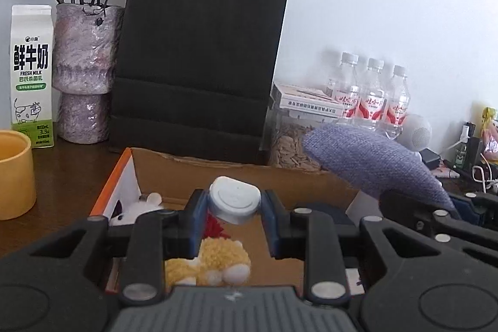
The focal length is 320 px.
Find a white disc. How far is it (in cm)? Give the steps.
Location: (235, 200)
Endpoints: (226, 222), (240, 180)
Apparent span = √((240 - 226)² + (222 - 180)²) = 44 px
Actual span ≈ 2.1 cm
Depth = focal length · actual span / apparent span = 320 · 2.1 / 44 = 15.3 cm
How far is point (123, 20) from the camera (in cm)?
47.5
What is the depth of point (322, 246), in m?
0.079
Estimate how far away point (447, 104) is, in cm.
67.4
